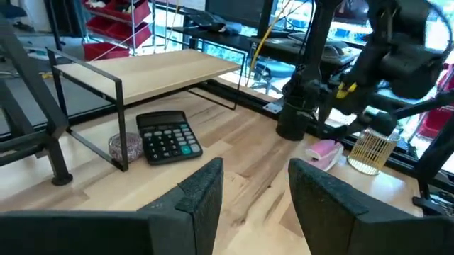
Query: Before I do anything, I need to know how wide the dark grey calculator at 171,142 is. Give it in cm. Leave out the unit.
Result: 11.4
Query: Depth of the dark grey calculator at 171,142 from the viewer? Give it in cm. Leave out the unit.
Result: 50.6
